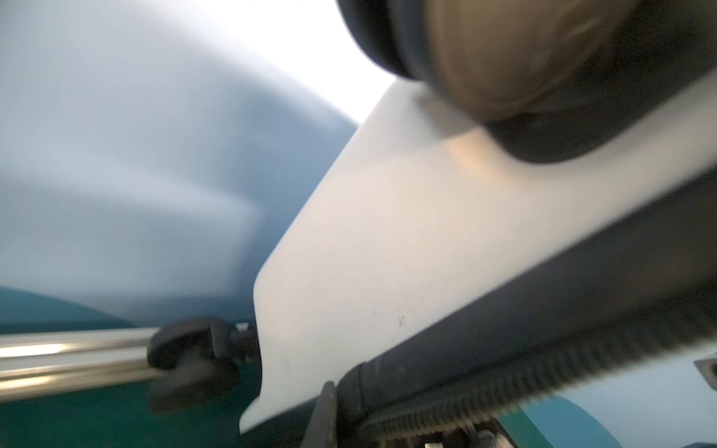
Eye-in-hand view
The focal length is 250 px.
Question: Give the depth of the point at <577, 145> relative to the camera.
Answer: ~6.2 cm.

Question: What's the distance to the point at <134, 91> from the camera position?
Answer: ~17.2 cm.

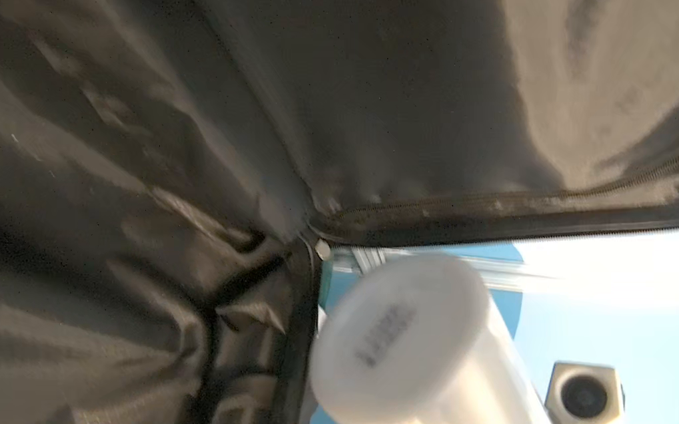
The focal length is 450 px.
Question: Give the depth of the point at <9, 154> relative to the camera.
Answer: ~20.2 cm.

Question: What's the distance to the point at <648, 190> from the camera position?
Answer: ~29.3 cm.

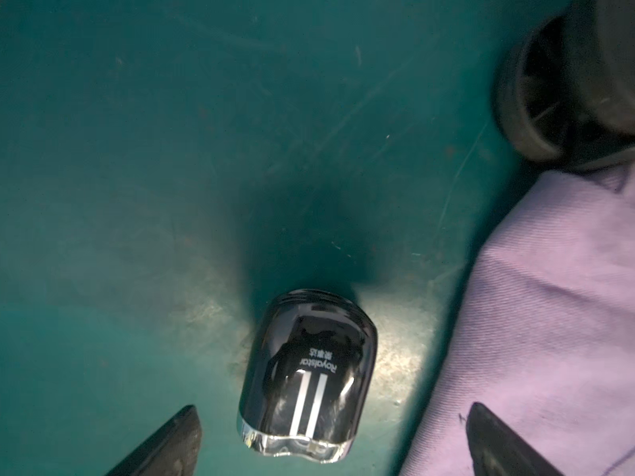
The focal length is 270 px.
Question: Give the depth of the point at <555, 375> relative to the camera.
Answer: ~13.1 cm.

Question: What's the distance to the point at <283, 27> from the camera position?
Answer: ~11.3 cm.

